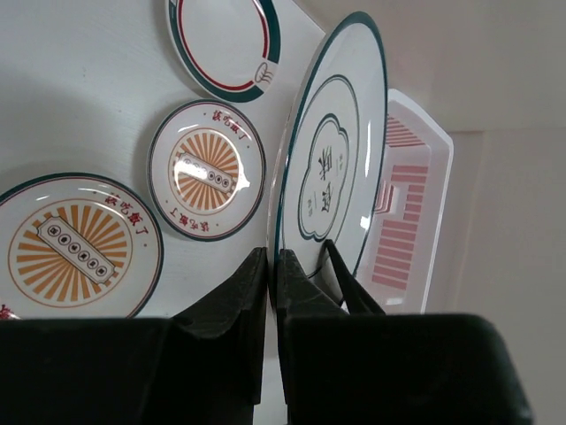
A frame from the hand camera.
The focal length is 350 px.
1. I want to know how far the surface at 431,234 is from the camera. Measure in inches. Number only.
26.8
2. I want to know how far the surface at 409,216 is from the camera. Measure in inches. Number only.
28.1
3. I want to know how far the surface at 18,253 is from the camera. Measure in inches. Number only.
12.3
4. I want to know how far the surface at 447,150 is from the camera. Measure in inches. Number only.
27.0
